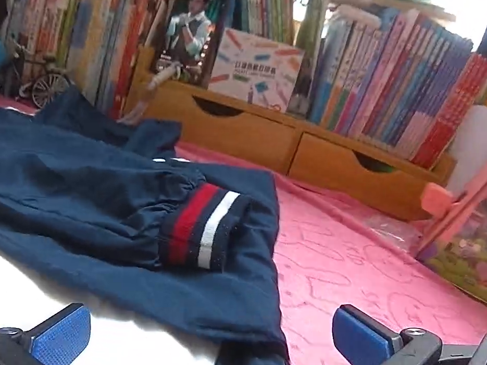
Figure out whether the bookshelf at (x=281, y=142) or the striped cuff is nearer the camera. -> striped cuff
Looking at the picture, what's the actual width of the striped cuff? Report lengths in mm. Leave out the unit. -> 46
